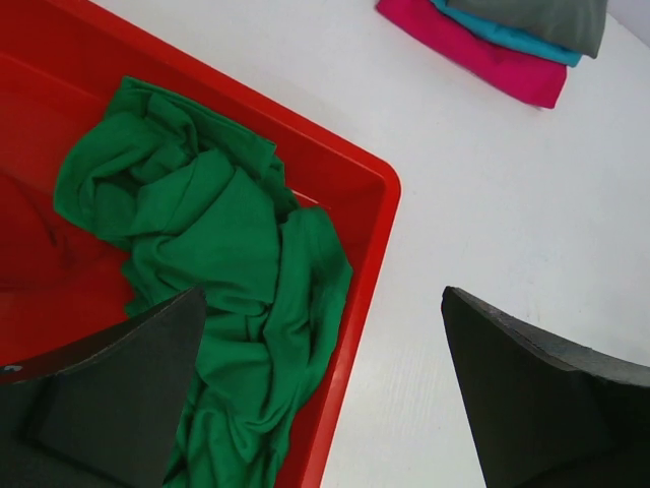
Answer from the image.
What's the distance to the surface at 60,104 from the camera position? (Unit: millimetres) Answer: 271 millimeters
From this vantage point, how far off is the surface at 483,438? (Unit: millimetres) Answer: 109 millimeters
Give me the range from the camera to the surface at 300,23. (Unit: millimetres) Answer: 356 millimeters
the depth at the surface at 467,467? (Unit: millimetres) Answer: 366 millimeters
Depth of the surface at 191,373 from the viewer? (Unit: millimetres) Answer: 132 millimeters
